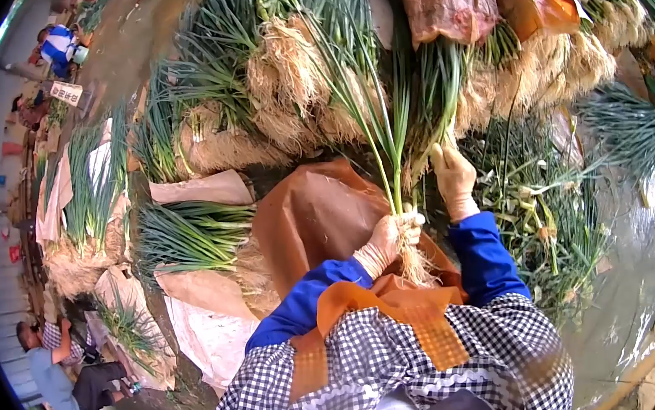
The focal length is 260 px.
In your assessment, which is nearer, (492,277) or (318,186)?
(492,277)

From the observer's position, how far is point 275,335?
37.6cm

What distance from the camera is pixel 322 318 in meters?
0.304

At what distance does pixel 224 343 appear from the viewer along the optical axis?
1.014 metres

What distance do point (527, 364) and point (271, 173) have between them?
0.936 meters

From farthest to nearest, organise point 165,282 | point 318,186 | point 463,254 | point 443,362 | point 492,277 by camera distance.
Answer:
point 165,282 > point 318,186 > point 463,254 > point 492,277 > point 443,362

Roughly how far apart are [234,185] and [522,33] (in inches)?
39.84

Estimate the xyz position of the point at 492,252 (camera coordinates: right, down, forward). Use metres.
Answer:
(0.290, 0.088, 0.384)

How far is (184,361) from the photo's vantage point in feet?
3.746

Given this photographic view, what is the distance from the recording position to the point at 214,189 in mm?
880

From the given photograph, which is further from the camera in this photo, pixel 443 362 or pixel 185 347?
pixel 185 347

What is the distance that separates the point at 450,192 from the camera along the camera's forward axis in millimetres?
430

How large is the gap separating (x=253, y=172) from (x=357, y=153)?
39.7 centimetres

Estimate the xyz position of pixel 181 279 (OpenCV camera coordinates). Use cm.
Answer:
(-61.9, 31.1, 92.0)

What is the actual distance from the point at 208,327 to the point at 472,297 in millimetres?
1142

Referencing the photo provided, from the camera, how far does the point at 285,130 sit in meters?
0.545

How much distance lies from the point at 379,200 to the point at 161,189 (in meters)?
0.873

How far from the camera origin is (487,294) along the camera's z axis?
362 mm

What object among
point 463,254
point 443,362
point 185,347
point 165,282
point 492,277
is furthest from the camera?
point 185,347

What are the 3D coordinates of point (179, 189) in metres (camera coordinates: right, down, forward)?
(-0.570, -0.054, 0.868)

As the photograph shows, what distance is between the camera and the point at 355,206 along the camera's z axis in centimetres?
52.4

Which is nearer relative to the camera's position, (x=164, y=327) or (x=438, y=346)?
(x=438, y=346)

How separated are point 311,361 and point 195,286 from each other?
0.848 metres
